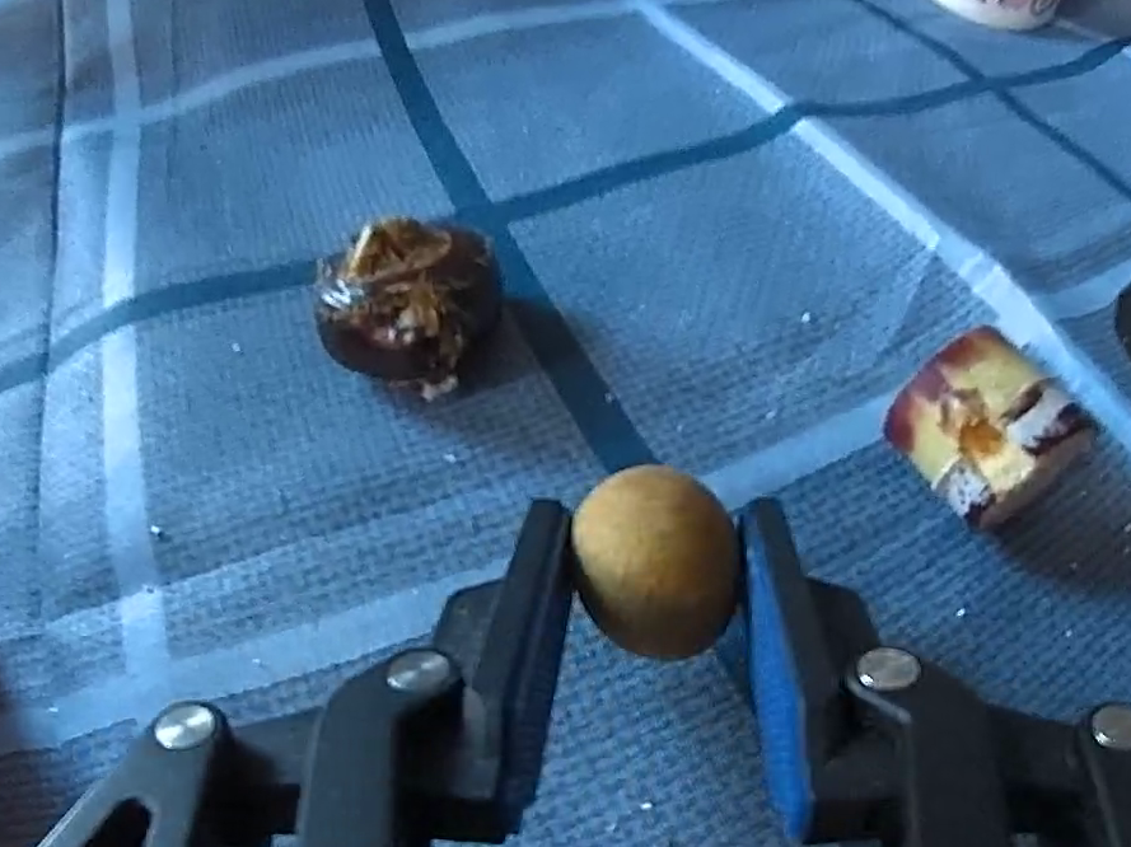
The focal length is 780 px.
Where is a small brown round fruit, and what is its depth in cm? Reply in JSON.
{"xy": [654, 579], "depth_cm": 10.3}
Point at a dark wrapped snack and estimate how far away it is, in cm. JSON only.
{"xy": [410, 309], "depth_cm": 15.2}
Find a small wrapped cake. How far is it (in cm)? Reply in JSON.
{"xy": [989, 443], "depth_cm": 13.1}
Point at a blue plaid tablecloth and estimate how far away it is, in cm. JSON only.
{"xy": [677, 118], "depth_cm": 24.5}
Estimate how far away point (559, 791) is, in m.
0.110
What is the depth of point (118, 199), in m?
0.200
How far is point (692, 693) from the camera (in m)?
0.122
